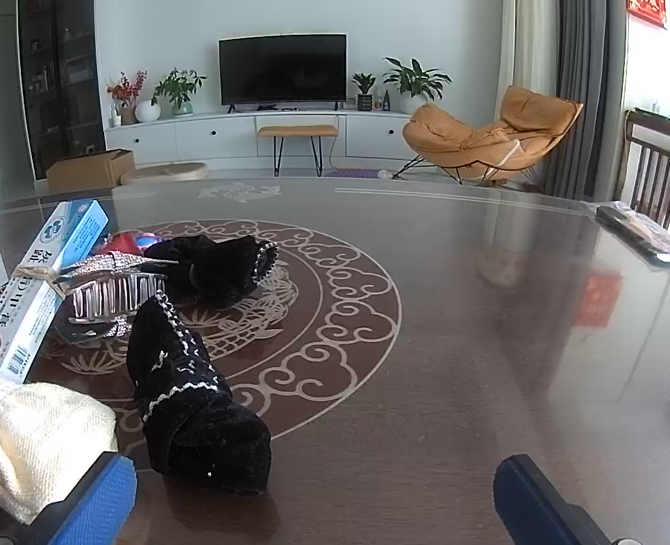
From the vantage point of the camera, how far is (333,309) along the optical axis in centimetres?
28.9

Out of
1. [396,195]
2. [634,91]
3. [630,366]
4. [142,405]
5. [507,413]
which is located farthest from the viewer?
[634,91]

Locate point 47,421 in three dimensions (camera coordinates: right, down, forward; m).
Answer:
(-0.110, 0.053, 0.129)

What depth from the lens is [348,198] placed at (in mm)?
531

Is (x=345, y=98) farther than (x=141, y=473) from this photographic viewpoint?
Yes

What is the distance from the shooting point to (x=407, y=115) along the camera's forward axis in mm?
2694

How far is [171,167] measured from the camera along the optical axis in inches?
109.61

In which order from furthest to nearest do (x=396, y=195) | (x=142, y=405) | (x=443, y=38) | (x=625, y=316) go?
(x=443, y=38), (x=396, y=195), (x=625, y=316), (x=142, y=405)

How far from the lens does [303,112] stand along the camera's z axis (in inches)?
106.86

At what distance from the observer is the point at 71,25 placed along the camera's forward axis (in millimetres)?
2449

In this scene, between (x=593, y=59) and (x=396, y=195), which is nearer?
(x=396, y=195)

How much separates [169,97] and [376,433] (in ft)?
10.477

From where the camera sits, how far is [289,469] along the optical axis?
0.556 feet

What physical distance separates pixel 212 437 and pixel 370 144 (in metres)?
2.802

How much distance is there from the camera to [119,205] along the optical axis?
52.7 cm

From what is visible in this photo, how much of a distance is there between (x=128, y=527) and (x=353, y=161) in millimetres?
2829

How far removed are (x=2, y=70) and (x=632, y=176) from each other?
5351 mm

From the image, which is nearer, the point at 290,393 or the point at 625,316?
the point at 290,393

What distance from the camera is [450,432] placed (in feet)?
0.624

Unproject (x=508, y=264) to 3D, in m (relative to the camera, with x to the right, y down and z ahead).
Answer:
(0.157, -0.011, 0.367)

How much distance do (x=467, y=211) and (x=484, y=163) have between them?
1.454m

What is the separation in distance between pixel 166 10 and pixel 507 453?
337.5 centimetres

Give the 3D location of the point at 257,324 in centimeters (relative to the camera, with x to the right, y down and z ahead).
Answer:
(-5.0, 3.3, 27.2)
